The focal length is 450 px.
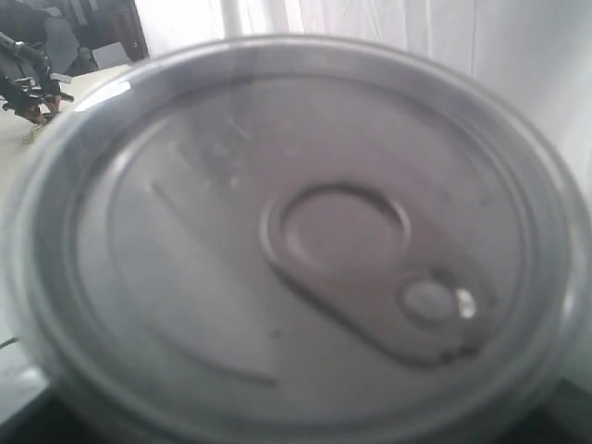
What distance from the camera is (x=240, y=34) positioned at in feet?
3.612

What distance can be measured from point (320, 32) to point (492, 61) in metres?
0.357

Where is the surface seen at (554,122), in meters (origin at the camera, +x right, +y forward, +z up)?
(0.257, 0.456, 0.079)

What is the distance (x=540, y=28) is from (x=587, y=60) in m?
0.057

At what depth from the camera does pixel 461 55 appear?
0.530m

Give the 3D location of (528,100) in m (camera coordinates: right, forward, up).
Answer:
(0.240, 0.473, 0.105)

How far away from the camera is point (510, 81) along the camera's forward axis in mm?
484

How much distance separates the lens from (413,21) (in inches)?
22.75

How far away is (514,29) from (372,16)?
23.3cm

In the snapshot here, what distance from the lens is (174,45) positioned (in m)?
1.705

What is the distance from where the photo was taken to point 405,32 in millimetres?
599

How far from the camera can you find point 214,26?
48.99 inches

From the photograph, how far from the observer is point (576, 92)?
0.423 meters

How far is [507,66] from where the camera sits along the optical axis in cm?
48.2

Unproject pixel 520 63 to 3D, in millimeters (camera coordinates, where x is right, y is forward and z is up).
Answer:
(229, 467, 141)

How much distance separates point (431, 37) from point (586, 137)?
22.0cm
